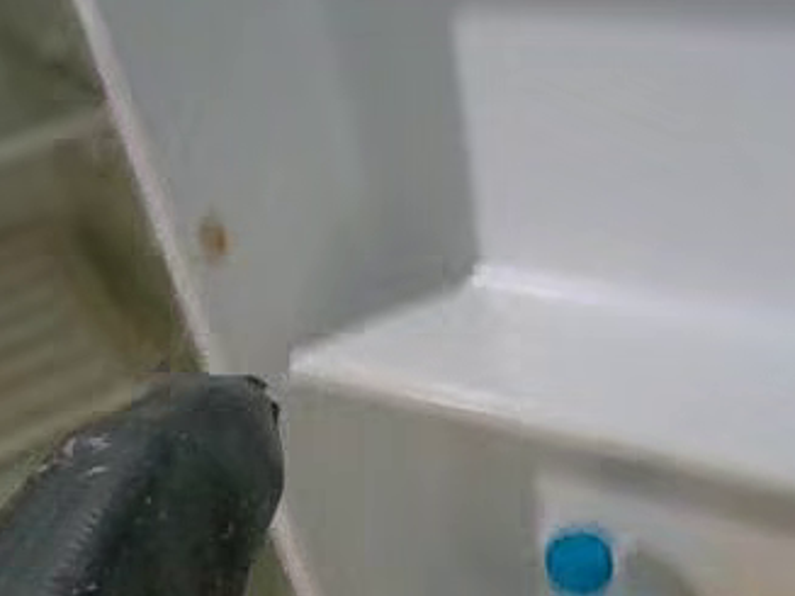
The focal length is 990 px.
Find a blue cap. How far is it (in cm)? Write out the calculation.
Pixel: (577, 553)
Opposite edges: (545, 561), (611, 561)
Span in pixels = 611 - 545 = 66 px
True span: about 2.8 cm
Depth = focal length * true span / span in pixels = 990 * 2.8 / 66 = 42.0 cm
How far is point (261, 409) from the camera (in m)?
0.101
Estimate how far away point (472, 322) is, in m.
0.345
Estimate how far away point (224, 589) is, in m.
0.089
